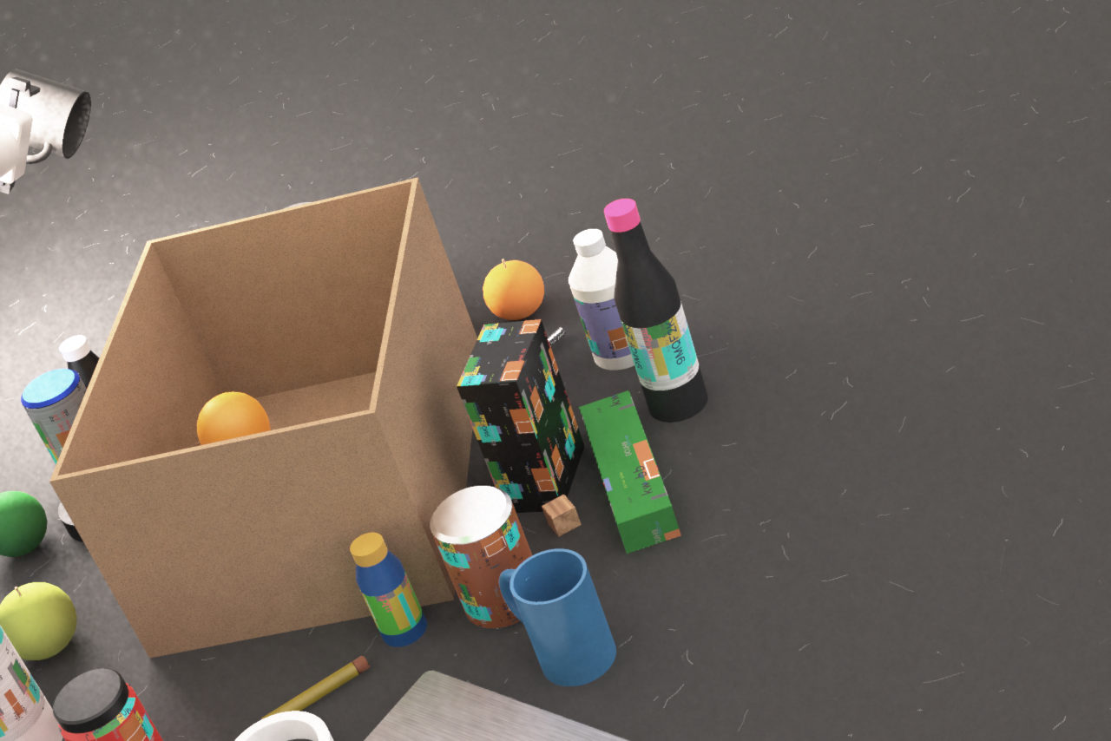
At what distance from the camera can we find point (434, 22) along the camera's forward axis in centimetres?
272.6

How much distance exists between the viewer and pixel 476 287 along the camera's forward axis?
81.28 inches

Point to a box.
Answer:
(629, 473)

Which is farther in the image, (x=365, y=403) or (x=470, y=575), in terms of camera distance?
(x=365, y=403)

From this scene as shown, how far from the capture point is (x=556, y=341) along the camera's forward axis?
1.922m

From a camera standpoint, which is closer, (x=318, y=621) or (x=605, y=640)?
(x=605, y=640)

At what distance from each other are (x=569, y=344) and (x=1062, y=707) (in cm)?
73.5

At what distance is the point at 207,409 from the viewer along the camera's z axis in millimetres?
1717

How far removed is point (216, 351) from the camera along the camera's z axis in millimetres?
1964

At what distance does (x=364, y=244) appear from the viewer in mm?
1878

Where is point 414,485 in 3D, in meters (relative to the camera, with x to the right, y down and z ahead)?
(-0.124, 0.101, 1.584)

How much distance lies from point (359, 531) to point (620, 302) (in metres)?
0.328

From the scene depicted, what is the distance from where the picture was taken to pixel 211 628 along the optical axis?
1662 mm

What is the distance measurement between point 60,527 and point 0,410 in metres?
0.297

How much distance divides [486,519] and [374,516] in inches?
4.30

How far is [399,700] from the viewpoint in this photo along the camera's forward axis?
1528 mm

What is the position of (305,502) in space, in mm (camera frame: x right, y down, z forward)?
(-219, 116, 1571)

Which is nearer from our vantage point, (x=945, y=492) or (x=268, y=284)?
(x=945, y=492)

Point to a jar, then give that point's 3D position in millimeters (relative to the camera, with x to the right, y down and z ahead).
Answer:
(101,710), at (-376, 282, 1491)
